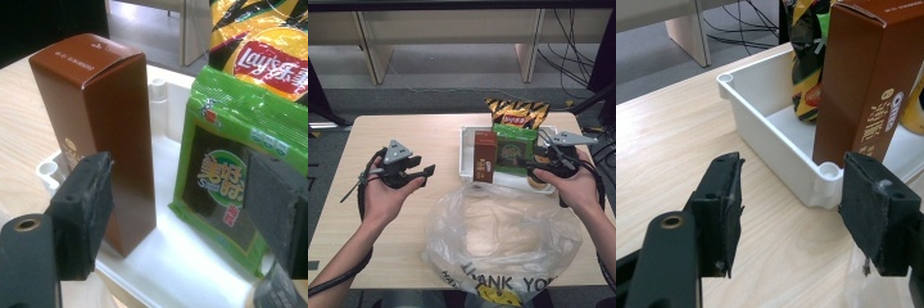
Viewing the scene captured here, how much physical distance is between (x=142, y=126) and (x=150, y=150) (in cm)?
2.8

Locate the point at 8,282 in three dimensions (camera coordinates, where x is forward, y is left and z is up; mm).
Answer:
(49, 26, -23)

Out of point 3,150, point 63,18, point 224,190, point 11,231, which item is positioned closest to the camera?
point 11,231

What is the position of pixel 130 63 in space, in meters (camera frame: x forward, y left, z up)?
(0.159, 0.014, 0.052)

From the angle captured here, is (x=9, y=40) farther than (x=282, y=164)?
Yes

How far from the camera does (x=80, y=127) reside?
168 mm

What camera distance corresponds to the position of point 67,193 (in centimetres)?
7.3

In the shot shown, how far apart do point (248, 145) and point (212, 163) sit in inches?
1.68

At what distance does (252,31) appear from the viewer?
8.11 inches

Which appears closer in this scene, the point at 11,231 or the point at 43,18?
the point at 11,231

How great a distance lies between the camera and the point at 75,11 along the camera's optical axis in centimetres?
138.5

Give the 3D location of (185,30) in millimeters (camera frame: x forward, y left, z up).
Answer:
(1651, -186, 735)

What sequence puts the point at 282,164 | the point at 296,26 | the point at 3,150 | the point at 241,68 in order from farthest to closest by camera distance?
the point at 3,150
the point at 241,68
the point at 296,26
the point at 282,164

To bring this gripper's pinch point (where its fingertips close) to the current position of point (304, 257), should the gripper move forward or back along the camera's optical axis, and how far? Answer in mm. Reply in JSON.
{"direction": "back", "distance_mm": 39}

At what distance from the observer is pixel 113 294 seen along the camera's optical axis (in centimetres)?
24.7

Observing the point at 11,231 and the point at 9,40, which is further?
the point at 9,40

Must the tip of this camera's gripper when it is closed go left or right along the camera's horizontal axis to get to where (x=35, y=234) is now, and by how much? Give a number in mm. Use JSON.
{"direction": "left", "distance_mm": 35}

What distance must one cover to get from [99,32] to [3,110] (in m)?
1.07

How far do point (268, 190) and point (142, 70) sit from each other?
11.1 centimetres

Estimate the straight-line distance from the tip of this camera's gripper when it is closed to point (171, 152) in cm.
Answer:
25.5

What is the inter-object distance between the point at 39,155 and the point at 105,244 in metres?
0.17

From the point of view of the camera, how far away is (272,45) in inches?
7.81

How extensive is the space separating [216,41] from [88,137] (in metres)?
0.13

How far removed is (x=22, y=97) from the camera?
1.605ft

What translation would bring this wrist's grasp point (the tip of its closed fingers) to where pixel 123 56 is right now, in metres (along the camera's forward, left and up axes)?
(0.046, 0.026, 0.062)

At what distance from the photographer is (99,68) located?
0.494ft

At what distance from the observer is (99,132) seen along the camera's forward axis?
166 millimetres
